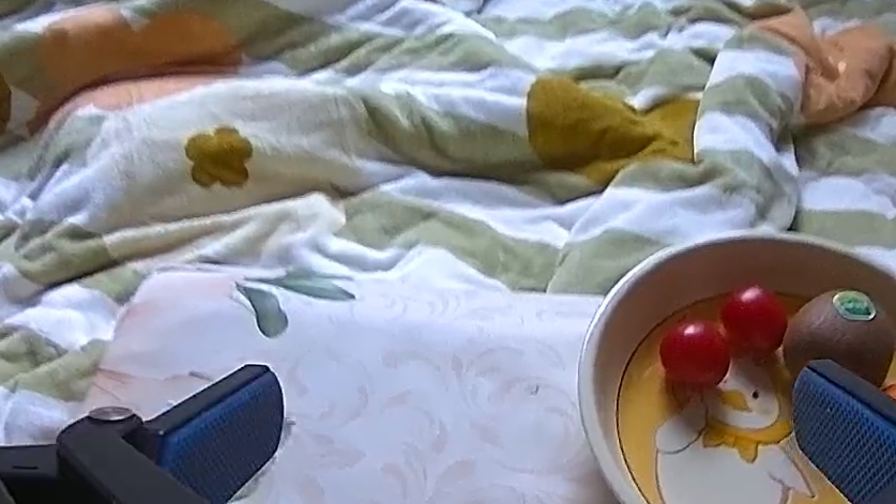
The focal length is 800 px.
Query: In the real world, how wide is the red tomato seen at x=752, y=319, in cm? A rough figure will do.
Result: 3 centimeters.
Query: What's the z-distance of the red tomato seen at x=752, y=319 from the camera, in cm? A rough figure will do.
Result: 35 centimeters.
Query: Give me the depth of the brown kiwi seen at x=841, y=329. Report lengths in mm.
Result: 325 millimeters.
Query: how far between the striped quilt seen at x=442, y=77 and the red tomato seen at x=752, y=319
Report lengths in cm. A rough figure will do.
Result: 50 centimeters.
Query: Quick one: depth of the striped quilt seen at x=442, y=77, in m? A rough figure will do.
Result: 0.79 meters.
